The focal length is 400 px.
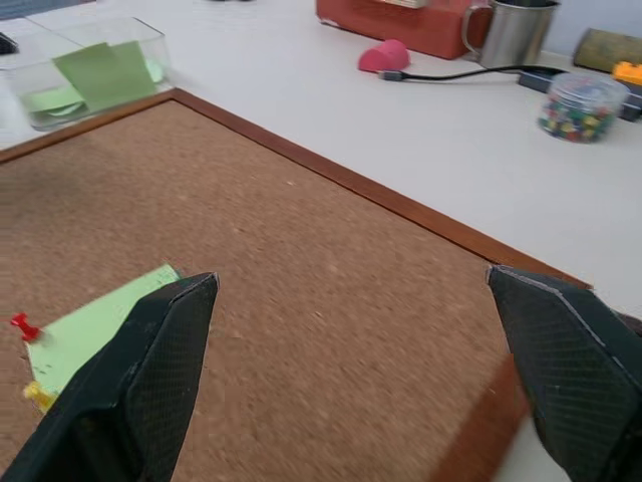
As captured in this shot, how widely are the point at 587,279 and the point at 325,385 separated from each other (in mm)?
168

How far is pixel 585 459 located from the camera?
0.065 meters

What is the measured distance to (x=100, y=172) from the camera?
29.6cm

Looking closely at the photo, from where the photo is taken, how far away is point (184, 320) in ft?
0.257

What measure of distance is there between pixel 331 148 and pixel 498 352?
0.208 meters

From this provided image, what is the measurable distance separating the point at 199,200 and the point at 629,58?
1.597 ft

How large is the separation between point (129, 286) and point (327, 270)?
0.108 m

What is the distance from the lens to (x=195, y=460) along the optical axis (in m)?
0.151

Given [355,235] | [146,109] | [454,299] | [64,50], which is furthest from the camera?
[64,50]

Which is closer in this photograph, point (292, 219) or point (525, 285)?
point (525, 285)

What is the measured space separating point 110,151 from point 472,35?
42.0 cm

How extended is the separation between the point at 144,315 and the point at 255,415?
109 millimetres

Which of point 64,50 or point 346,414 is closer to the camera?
point 346,414

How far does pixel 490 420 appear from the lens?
0.160 metres

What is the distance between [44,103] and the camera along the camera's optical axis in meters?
0.371

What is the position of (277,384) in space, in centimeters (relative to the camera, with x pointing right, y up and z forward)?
(-1.6, -6.3, 17.3)

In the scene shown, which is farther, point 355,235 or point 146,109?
point 146,109

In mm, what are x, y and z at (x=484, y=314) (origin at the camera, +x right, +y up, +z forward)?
(87, -38, 199)

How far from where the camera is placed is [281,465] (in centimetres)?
14.9

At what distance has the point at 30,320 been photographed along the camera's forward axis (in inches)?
7.83

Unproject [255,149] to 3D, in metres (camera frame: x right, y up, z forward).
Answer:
(-0.047, 0.074, 0.318)

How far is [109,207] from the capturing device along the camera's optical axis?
0.265 meters

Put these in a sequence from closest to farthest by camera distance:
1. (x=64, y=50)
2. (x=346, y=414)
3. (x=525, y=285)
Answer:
(x=525, y=285), (x=346, y=414), (x=64, y=50)
